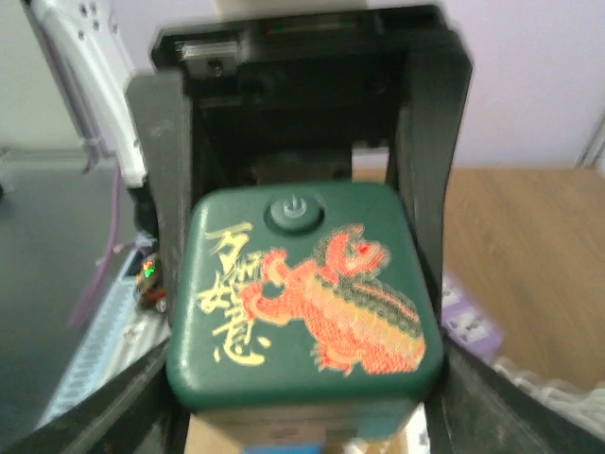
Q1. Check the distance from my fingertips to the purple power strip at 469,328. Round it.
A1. 14 in.

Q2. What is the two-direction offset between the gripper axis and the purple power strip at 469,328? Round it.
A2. 7 in right / 8 in down.

